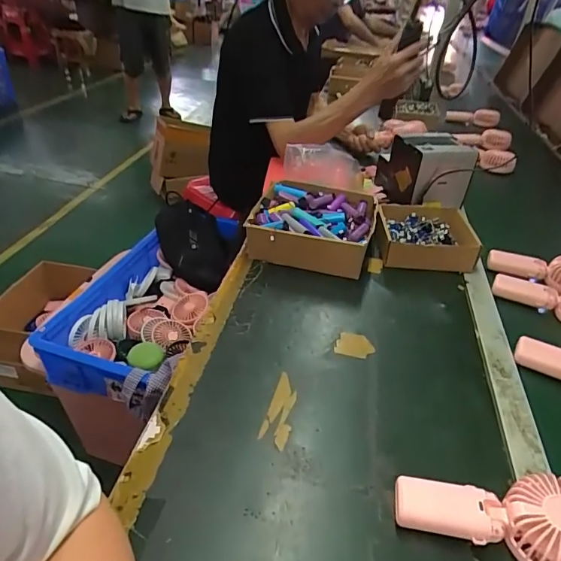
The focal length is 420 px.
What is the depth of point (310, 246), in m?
0.748
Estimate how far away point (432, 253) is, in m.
0.776
